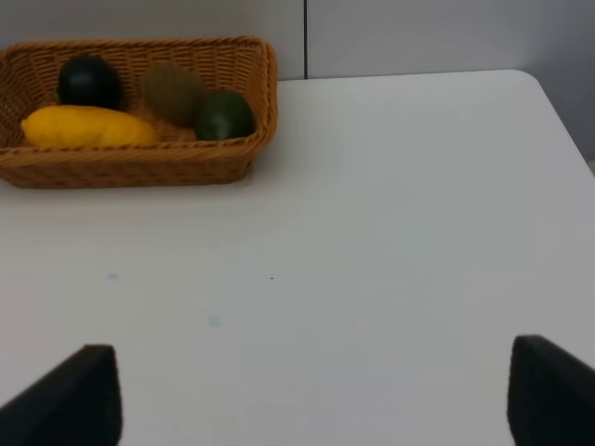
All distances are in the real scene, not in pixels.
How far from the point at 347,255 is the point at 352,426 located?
14.2 centimetres

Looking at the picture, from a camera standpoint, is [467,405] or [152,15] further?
[152,15]

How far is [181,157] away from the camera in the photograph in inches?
18.12

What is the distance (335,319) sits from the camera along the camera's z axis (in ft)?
1.34

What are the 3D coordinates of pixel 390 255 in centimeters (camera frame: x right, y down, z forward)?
(7.5, 2.4, 45.0)

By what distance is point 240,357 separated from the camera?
1.281 ft

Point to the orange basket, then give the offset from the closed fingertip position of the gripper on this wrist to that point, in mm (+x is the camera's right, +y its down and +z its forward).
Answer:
(131,166), offset (-146, -81, 360)

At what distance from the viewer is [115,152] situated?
0.46 meters

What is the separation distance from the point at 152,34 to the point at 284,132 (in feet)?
0.61

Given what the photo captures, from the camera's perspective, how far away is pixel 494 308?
1.351 feet

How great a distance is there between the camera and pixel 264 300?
0.42 m

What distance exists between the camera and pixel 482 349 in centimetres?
38.8

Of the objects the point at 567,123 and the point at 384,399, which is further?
the point at 567,123

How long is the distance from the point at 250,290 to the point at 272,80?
0.674 ft

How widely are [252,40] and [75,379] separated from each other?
0.53 metres

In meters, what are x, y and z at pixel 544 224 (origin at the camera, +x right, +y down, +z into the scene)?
(0.205, -0.002, 0.468)

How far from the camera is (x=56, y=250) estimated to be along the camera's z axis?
46.8 cm

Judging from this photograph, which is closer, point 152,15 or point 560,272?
point 560,272
